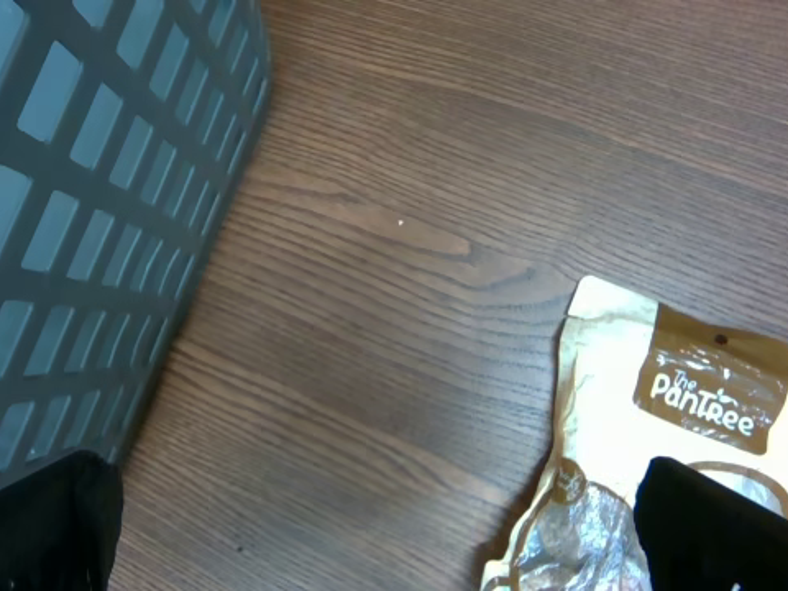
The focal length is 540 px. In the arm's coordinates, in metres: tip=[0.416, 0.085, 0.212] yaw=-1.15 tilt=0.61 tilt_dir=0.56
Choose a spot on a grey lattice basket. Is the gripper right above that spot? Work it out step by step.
Grey lattice basket: at (50, 117)
Going straight down, the gripper lands at: (400, 409)
Error right in the picture: about -0.093 m
Error up in the picture: about 0.090 m
Picture right, in the arm's axes = (cos(yaw), sin(yaw)) = (cos(-1.15), sin(-1.15)) = (0.408, -0.913)
Picture up, in the arm's axes = (-sin(yaw), cos(yaw)) = (0.913, 0.408)
Move = error right * picture right + error up * picture up = -0.093 * (0.408, -0.913) + 0.090 * (0.913, 0.408) = (0.044, 0.122) m
Goal = tip + move = (0.416, 0.085) + (0.044, 0.122) = (0.460, 0.207) m
Distance to move = sqrt(0.044^2 + 0.122^2) = 0.130 m
Lined up (within 0.02 m)? 0.130 >= 0.02, so no
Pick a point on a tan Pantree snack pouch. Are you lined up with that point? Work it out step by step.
Tan Pantree snack pouch: at (688, 391)
Going straight down, the gripper lands at: (400, 409)
Error right in the picture: about 0.149 m
Error up in the picture: about 0.013 m
Picture right, in the arm's axes = (cos(yaw), sin(yaw)) = (cos(-1.15), sin(-1.15)) = (0.408, -0.913)
Picture up, in the arm's axes = (-sin(yaw), cos(yaw)) = (0.913, 0.408)
Move = error right * picture right + error up * picture up = 0.149 * (0.408, -0.913) + 0.013 * (0.913, 0.408) = (0.073, -0.131) m
Goal = tip + move = (0.416, 0.085) + (0.073, -0.131) = (0.489, -0.046) m
Distance to move = sqrt(0.073^2 + (-0.131)^2) = 0.150 m
Lined up (within 0.02 m)? 0.150 >= 0.02, so no
